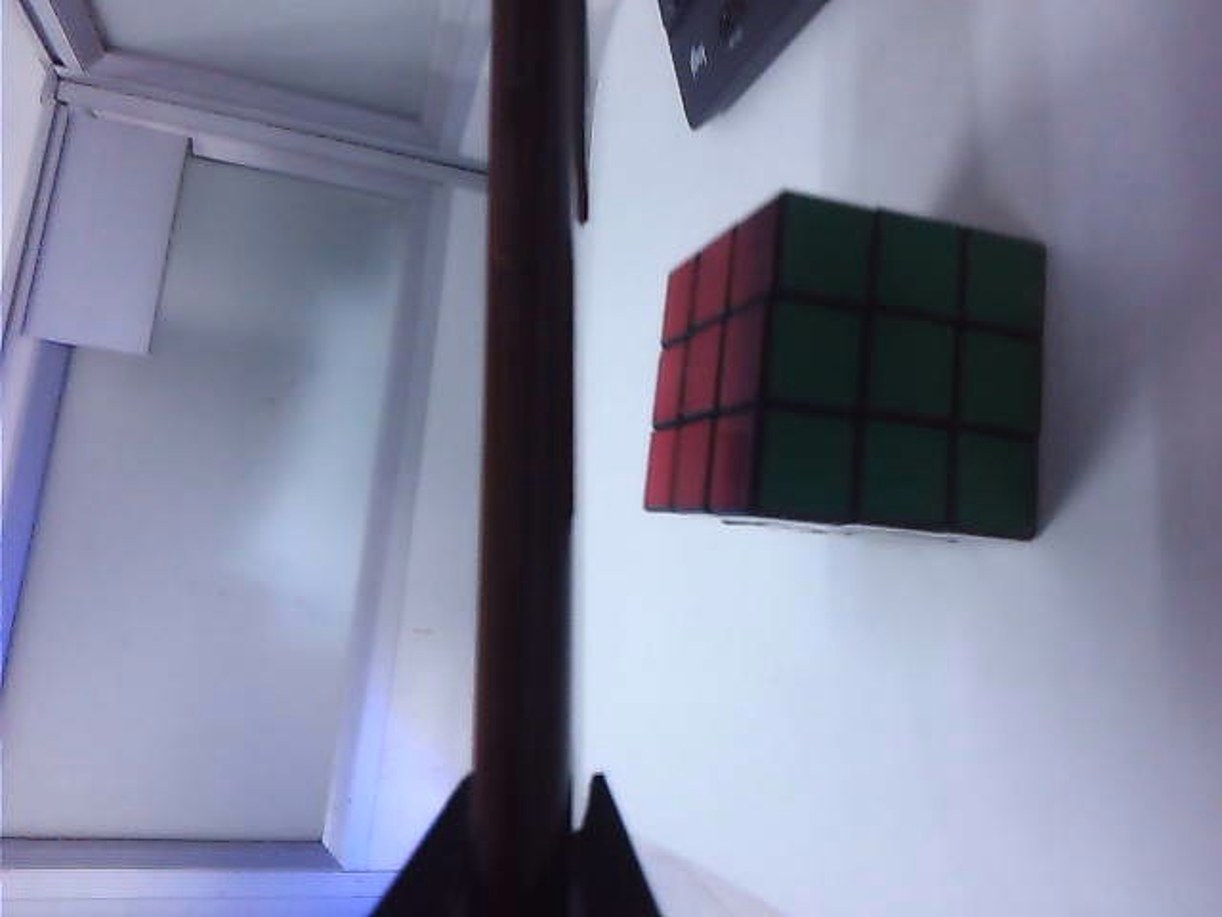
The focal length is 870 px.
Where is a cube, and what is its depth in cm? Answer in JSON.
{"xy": [850, 362], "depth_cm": 15.2}
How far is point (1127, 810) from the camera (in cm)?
14.0
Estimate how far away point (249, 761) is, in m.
0.662
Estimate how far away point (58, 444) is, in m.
0.653
